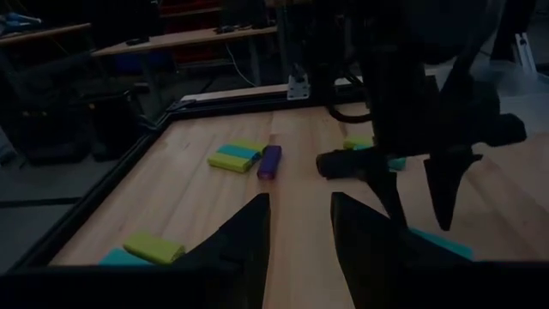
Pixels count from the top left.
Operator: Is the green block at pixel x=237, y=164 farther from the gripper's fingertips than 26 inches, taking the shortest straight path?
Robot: No.
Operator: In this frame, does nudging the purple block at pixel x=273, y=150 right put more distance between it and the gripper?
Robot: No.
